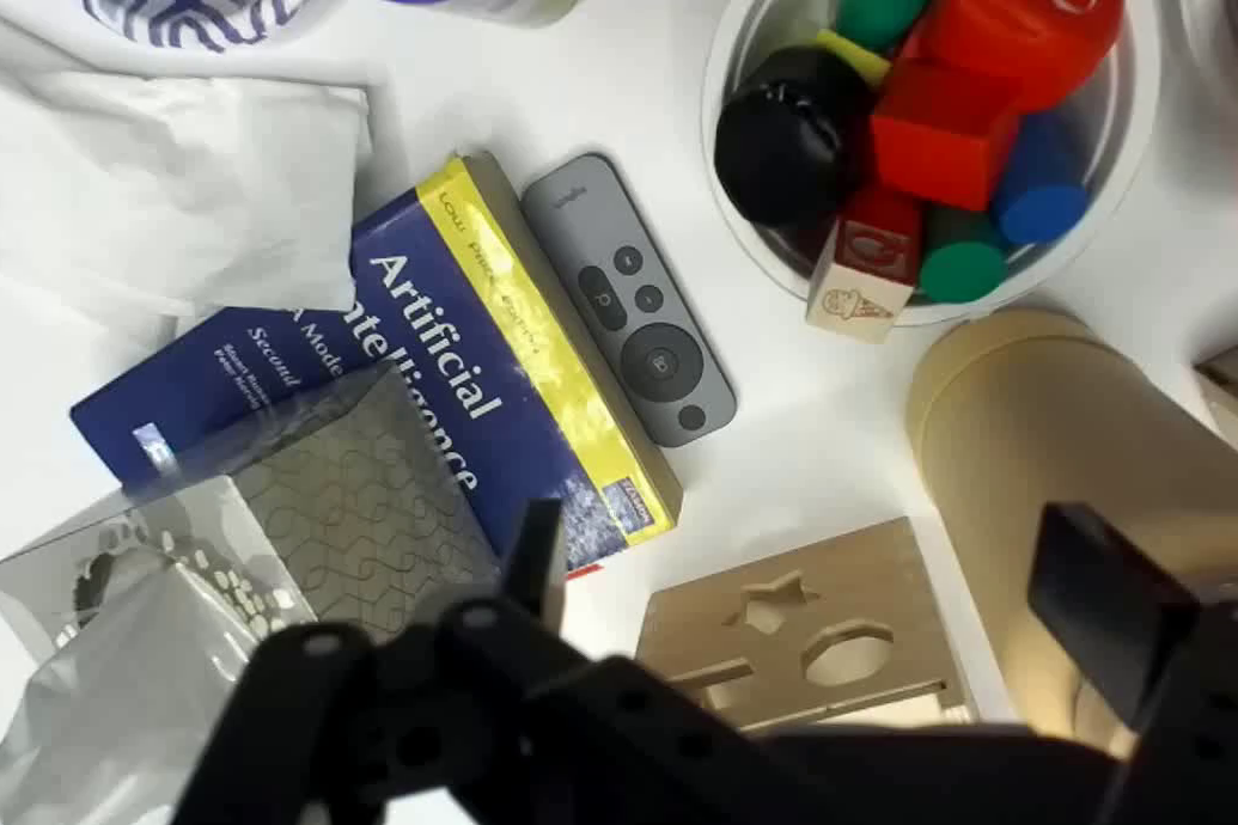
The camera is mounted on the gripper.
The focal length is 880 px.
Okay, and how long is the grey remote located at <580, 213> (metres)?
About 0.138 m
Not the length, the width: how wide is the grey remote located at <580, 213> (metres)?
About 0.045 m
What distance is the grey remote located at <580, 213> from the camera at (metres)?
About 0.390 m
